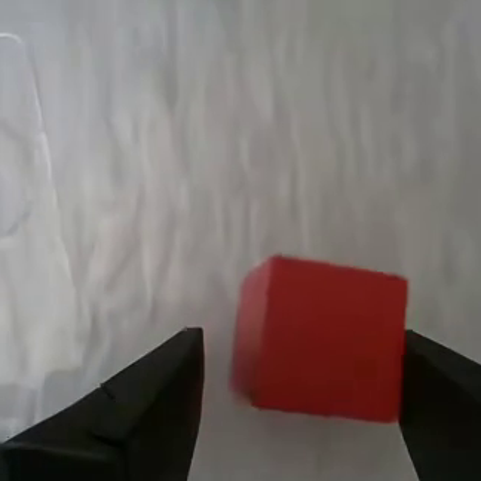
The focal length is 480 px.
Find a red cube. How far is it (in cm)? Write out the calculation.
Location: (321, 311)
Edges: (312, 414), (329, 265)
Size in the image = √((329 - 312)² + (414 - 265)²) = 150 px
True size ≈ 2.8 cm
Distance from the camera = focal length × true size / size in the image = 480 × 2.8 / 150 = 9.0 cm
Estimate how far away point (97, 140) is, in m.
0.126
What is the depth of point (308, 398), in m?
0.089
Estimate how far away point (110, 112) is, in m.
0.128
